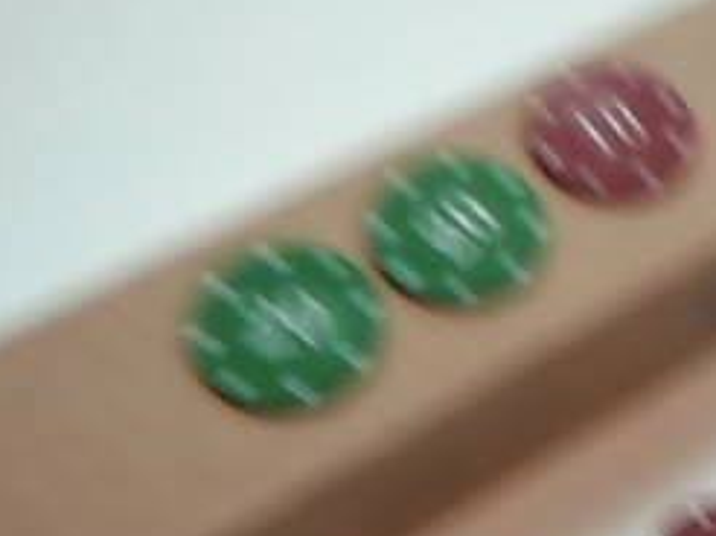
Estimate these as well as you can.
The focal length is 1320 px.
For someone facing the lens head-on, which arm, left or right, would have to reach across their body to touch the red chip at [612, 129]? Right
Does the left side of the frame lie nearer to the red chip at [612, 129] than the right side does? No
